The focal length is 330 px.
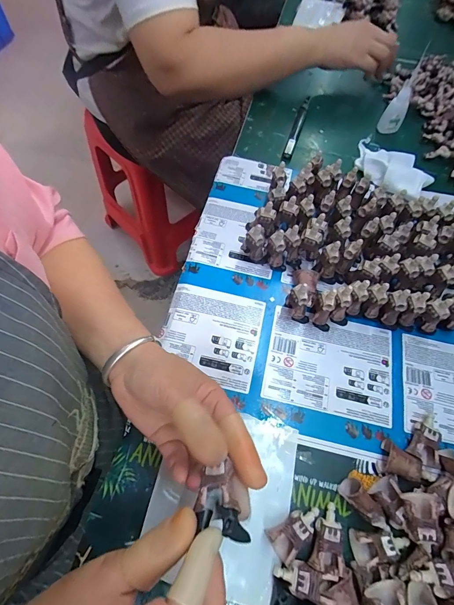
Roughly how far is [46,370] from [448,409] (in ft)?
1.227

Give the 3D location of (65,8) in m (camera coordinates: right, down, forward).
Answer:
(-0.301, -0.550, 0.610)

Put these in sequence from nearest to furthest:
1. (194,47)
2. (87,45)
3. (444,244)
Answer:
(444,244)
(194,47)
(87,45)

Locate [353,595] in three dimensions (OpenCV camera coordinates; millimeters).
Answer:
(99, 231, 257)

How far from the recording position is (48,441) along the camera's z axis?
8.21 inches

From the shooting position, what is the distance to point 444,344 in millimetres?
371

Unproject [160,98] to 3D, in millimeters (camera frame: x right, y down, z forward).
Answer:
(-140, -431, 688)

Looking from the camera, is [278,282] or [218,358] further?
[278,282]

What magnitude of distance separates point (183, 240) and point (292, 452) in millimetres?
925

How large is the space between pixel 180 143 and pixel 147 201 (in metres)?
0.315

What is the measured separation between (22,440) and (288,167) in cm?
46.7

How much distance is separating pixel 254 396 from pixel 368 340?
0.148 m

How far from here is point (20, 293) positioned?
8.02 inches

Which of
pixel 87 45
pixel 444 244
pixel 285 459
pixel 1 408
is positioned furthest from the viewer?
pixel 87 45

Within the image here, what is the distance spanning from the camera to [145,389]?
25.3 centimetres

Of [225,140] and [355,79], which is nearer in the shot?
[355,79]

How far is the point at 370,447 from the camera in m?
0.319

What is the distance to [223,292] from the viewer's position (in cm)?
38.7

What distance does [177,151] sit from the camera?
29.52 inches

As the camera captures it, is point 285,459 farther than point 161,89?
No

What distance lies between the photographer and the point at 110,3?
0.554m

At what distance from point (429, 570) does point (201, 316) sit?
29.3 cm

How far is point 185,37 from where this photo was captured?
499 mm
